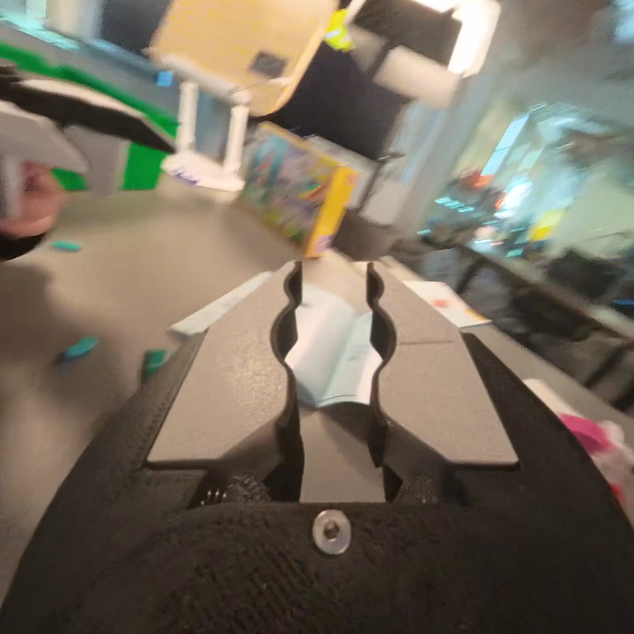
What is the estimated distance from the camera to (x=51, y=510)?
6.2cm

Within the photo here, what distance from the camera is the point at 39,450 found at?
16.4 cm

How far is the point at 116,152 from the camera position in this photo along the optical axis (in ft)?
0.68

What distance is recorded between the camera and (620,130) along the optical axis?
4.11m

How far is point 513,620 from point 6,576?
16.3 cm

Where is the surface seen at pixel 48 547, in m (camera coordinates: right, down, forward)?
(-0.041, 0.035, 0.057)

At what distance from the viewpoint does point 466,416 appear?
0.07 metres

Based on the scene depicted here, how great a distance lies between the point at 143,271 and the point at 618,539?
33.8 cm

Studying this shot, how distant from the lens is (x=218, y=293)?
1.094 ft

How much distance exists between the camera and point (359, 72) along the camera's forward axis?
1815 millimetres

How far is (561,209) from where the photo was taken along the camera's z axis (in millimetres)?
4697

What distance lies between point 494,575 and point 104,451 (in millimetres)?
69

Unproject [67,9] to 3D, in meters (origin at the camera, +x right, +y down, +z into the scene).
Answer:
(-1.513, -1.873, 2.036)

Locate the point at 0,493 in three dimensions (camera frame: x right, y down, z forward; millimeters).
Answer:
(-124, 68, 146)

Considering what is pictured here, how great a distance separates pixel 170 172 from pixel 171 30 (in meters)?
0.31

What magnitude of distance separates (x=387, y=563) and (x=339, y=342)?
281mm

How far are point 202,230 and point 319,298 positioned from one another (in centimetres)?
18.9

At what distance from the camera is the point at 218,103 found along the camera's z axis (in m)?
2.47
